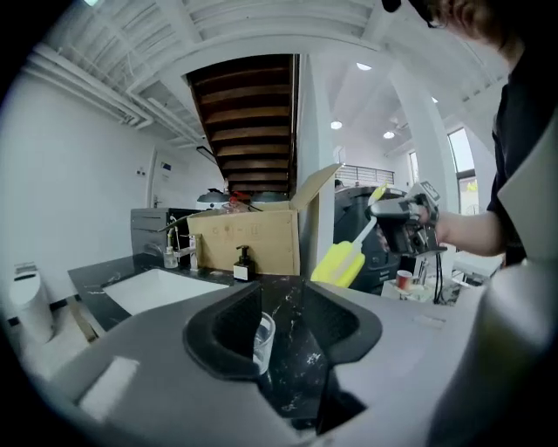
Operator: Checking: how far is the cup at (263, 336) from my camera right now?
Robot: Approximately 17.7 centimetres.
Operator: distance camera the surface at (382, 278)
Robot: Approximately 76.1 centimetres.
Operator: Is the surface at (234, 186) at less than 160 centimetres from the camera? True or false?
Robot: False.
